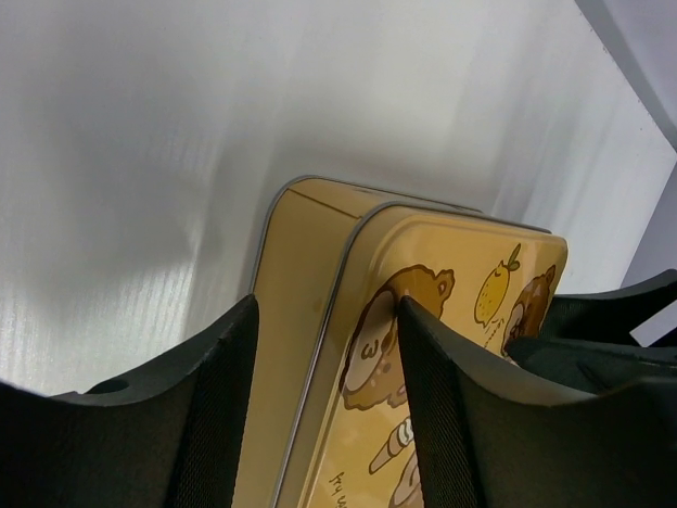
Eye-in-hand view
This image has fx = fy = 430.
Looking at this photo, is the spot at x=242, y=256 or the spot at x=217, y=88 farther from where the picture was taken? Answer in a sentence. That would be the spot at x=242, y=256.
Looking at this photo, is the spot at x=322, y=13 or the spot at x=658, y=214 farther from where the picture was taken? Answer in a sentence. That would be the spot at x=658, y=214.
Looking at this photo, is the spot at x=246, y=142 or the spot at x=631, y=289 farther from where the picture was taken? Answer in a sentence. That would be the spot at x=631, y=289.
How far does the spot at x=557, y=364 lie from the point of view of this shot? Answer in a sentence. Its depth is about 0.225 m.
